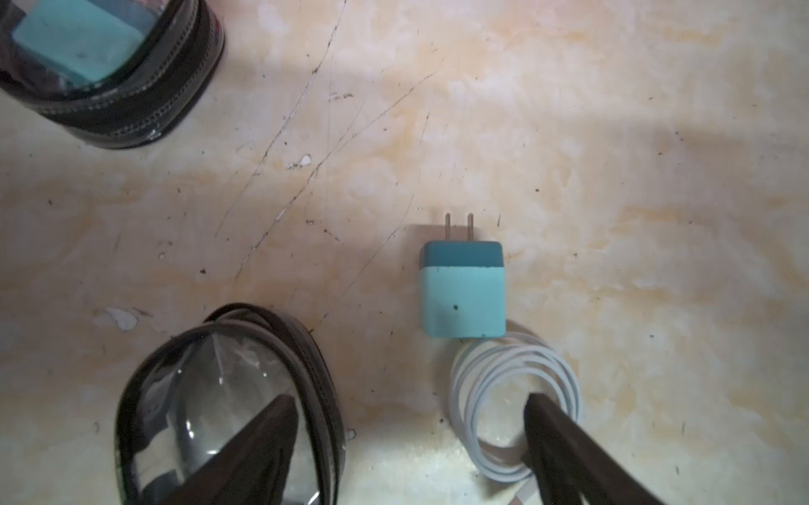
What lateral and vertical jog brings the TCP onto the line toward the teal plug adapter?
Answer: 1.0 inches to the right, then 0.6 inches up
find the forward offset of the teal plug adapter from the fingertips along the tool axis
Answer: ~2.2 inches
